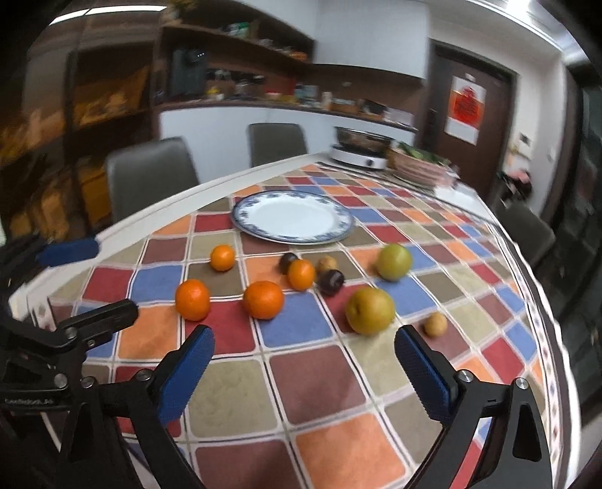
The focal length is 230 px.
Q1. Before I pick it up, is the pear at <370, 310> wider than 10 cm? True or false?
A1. False.

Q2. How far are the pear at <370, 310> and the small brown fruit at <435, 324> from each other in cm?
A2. 9 cm.

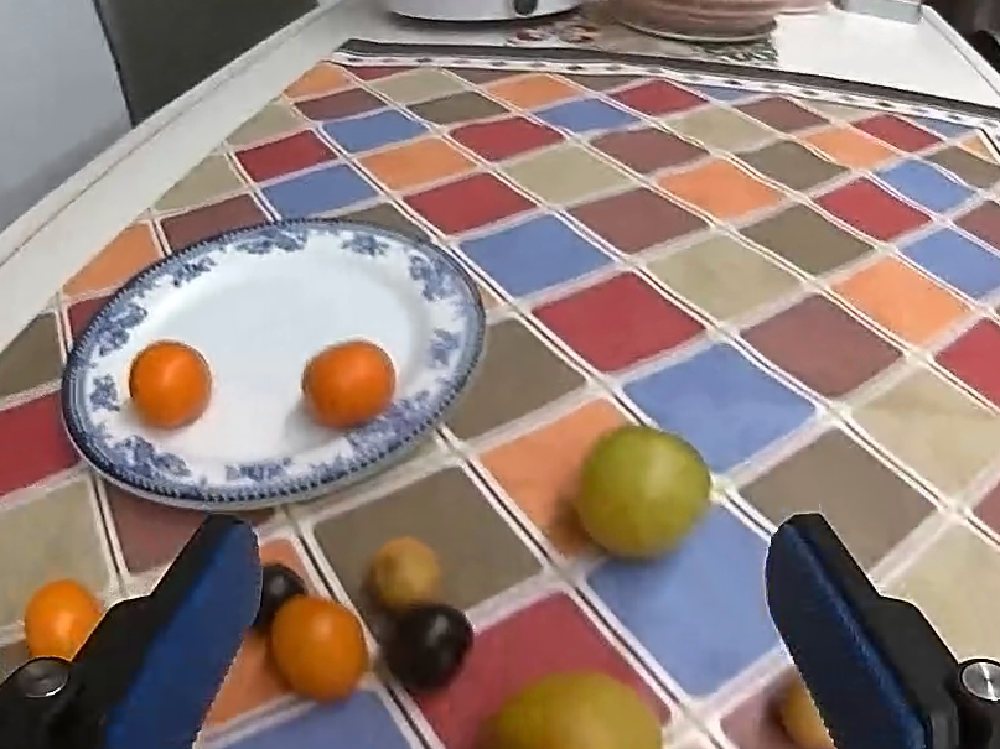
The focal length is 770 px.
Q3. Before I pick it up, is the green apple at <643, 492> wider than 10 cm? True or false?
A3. False.

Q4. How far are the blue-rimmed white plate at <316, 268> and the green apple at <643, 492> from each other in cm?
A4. 25 cm.

